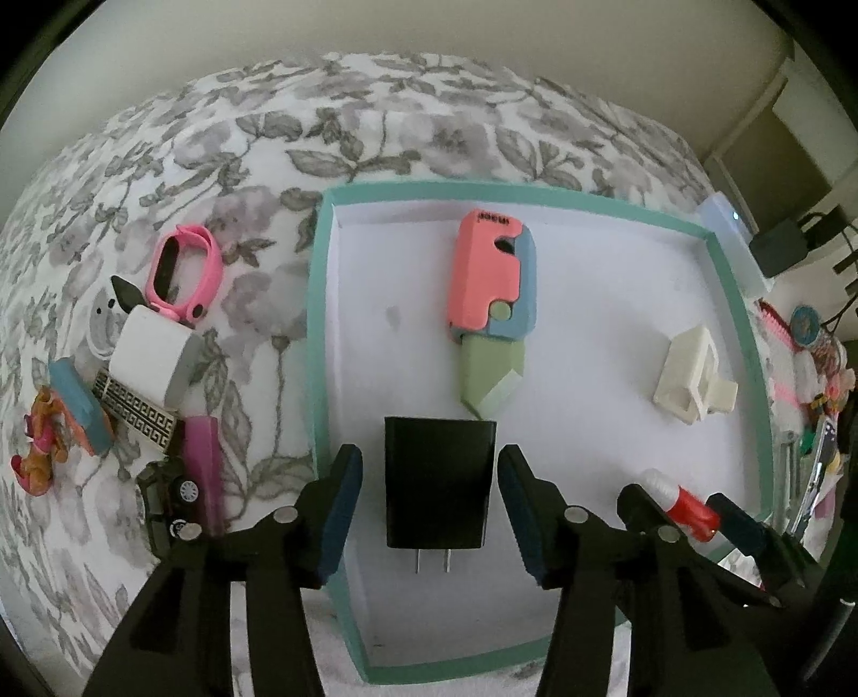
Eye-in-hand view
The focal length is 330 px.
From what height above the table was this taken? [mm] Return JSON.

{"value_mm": 151}

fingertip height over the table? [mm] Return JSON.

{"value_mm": 16}

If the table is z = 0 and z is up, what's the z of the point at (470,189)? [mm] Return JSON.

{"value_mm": 27}

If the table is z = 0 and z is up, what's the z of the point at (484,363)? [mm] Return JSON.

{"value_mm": 17}

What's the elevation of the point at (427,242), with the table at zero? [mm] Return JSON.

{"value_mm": 0}

